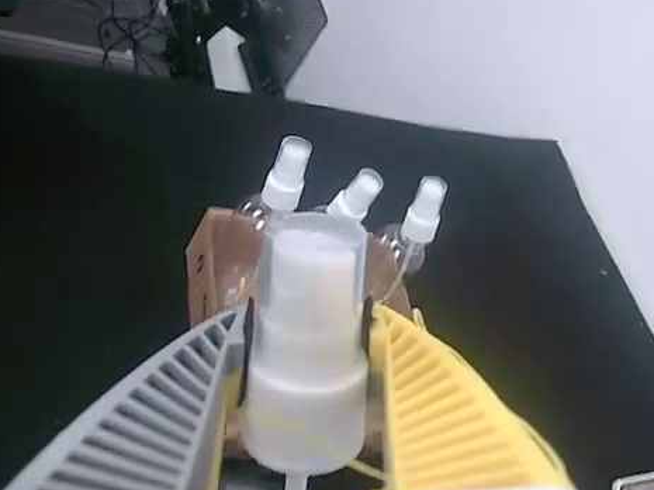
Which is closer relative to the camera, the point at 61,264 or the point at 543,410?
the point at 61,264

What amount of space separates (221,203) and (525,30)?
0.57 meters

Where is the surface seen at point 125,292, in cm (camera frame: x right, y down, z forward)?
(-14.0, 3.2, 45.0)

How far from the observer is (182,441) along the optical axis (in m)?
0.09

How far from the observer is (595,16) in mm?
786

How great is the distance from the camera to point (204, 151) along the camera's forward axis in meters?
0.55

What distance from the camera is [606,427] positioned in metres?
0.59

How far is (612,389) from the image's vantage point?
62.8 cm

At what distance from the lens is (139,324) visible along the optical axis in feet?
1.45

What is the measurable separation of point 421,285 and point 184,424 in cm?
50.5

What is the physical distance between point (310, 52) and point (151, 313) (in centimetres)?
102.2

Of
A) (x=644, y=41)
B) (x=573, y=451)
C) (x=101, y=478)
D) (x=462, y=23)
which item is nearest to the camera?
(x=101, y=478)

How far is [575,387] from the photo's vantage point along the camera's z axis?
0.61 m

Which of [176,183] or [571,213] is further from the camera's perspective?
[571,213]

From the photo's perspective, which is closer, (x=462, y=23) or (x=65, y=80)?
(x=65, y=80)

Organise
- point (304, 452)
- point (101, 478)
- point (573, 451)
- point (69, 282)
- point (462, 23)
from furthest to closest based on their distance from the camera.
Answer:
1. point (462, 23)
2. point (573, 451)
3. point (69, 282)
4. point (304, 452)
5. point (101, 478)

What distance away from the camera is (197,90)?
0.59 m

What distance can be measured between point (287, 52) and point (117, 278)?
1.08 metres

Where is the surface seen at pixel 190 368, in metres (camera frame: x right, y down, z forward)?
(-0.022, 0.020, 0.107)

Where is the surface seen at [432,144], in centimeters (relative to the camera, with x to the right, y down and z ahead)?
(11.9, -11.3, 71.2)

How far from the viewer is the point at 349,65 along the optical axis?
124.2 centimetres

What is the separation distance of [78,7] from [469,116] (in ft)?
3.54
